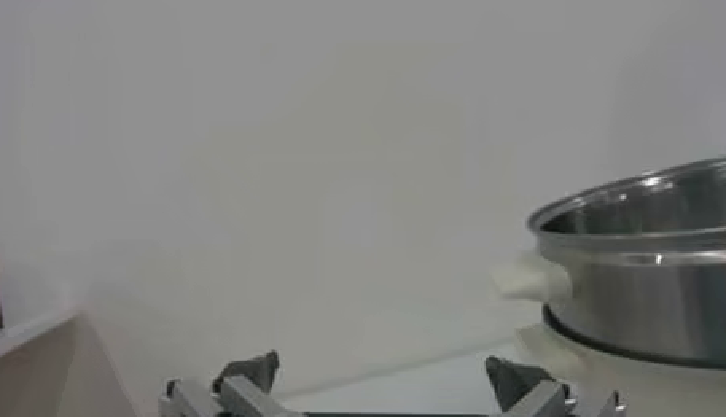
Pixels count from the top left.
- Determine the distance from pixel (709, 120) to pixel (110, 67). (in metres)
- Straight line: 0.782 m.
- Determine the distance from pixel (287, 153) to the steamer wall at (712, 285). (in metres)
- Straight line: 0.513 m.
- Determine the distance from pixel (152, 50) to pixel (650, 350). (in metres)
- Straight line: 0.640 m.
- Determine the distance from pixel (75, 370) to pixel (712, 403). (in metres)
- Straight line: 0.742 m.
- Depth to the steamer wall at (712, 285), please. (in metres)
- 0.266 m or so.
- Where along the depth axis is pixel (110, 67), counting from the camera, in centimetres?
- Estimated at 67.7 cm.
